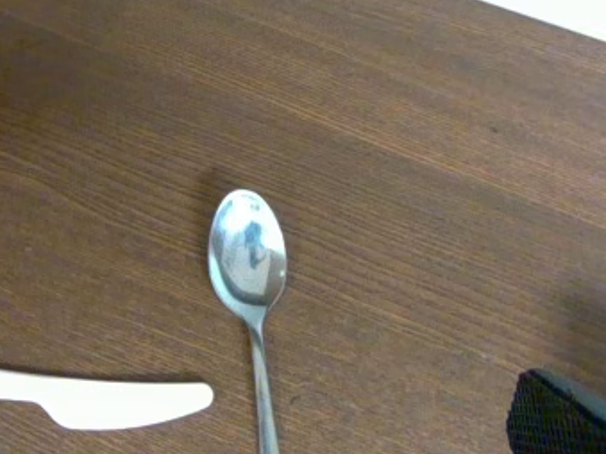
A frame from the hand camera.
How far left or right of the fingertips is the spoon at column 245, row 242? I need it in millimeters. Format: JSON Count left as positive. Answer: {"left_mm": -2}
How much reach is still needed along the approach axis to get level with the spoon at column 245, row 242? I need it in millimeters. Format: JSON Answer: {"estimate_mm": 187}
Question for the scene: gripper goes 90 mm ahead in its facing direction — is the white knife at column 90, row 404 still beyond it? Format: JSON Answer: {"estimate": true}
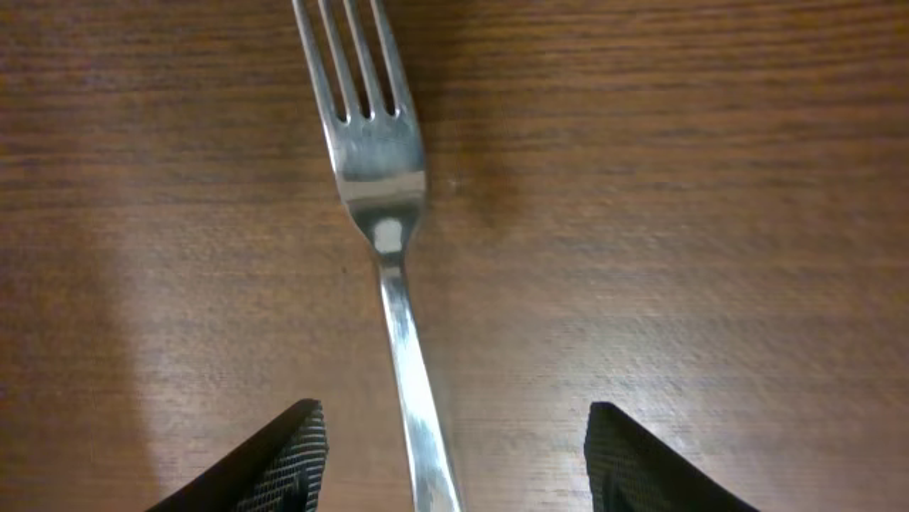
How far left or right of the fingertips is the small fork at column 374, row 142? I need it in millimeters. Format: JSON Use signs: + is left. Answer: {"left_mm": 21}
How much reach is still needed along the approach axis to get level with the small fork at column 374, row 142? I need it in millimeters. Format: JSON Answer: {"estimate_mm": 53}
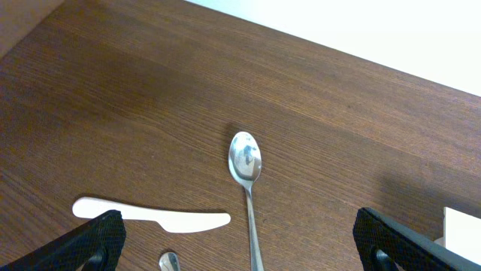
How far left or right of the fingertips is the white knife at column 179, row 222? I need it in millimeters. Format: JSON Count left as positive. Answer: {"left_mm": 70}
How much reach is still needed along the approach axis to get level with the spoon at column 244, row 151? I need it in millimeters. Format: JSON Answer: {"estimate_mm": 187}
